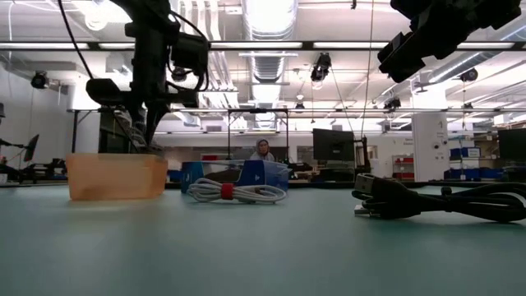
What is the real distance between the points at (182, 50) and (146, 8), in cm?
9.1
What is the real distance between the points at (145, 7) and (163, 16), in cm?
3.2
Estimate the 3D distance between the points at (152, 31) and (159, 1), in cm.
5.7
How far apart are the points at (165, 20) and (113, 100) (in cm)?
18.1
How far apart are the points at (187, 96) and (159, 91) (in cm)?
5.7
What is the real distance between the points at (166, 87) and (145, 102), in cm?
6.7
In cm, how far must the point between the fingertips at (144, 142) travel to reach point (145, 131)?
2.4
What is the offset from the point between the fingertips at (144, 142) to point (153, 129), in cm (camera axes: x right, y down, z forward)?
1.4, -2.4, 0.5
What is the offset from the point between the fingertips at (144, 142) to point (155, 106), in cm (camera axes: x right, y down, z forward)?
2.8, -6.3, -1.8
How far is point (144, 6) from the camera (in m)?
0.479
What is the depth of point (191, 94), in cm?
47.6
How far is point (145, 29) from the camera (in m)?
0.480
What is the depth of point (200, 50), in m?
0.518
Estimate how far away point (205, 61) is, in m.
0.526
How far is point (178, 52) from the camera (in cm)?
50.2
